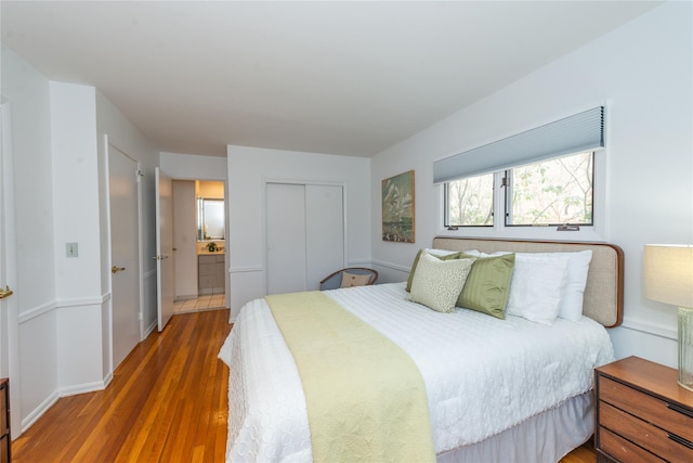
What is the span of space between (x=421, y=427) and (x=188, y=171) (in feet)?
14.6

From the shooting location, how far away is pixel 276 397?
102 cm

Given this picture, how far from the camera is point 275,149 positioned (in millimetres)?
4012

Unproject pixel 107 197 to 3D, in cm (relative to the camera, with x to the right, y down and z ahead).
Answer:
(-203, -29, 243)

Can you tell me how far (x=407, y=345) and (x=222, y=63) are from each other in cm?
210

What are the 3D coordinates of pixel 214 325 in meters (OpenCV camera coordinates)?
(-1.74, 1.24, 3.76)

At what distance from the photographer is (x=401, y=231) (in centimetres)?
371

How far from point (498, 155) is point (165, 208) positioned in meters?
3.88

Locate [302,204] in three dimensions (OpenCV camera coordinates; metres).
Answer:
(-0.66, -0.41, 4.30)

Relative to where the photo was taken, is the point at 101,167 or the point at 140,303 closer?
the point at 101,167

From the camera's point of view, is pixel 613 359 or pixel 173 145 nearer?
pixel 613 359

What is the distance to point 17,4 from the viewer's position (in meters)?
1.42

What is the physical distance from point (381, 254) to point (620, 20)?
127 inches

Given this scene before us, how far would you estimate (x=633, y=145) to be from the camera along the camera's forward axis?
1.62 meters

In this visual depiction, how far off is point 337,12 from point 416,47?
56cm

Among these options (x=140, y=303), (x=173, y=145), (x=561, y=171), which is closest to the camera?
(x=561, y=171)

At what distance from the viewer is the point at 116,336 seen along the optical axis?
2.58 metres

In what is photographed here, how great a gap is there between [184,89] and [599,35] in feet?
9.39

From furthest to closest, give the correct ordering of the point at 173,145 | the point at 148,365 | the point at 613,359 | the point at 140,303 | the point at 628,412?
the point at 173,145 → the point at 140,303 → the point at 148,365 → the point at 613,359 → the point at 628,412

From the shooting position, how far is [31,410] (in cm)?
190

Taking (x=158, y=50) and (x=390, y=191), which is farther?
(x=390, y=191)

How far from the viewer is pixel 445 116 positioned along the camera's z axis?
2.90m

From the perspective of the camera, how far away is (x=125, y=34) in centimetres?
163
